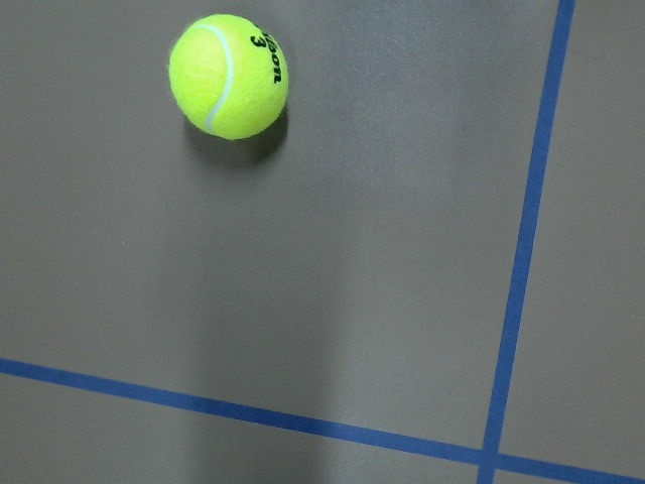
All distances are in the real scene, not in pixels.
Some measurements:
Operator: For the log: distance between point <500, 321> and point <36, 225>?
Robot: Around 31.4cm.
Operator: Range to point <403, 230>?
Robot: Around 29.9cm.
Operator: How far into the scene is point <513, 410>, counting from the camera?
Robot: Around 29.3cm.
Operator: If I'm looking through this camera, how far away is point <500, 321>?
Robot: Around 29.4cm.
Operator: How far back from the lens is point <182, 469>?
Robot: Around 30.6cm.
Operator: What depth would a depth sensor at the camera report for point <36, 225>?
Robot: Around 31.6cm.
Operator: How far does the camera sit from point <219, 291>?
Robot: Around 30.7cm.
